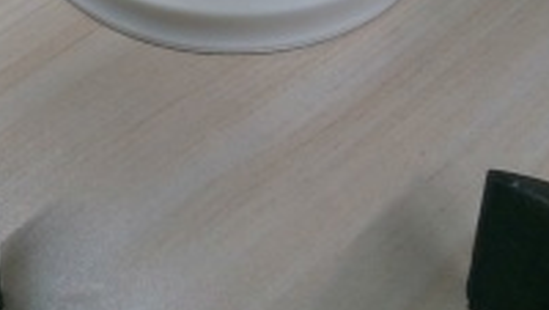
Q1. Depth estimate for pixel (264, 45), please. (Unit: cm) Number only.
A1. 14.0

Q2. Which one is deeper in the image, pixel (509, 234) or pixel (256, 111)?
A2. pixel (256, 111)

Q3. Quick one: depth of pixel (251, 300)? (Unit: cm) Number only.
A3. 10.5

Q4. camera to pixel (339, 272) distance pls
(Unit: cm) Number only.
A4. 11.0

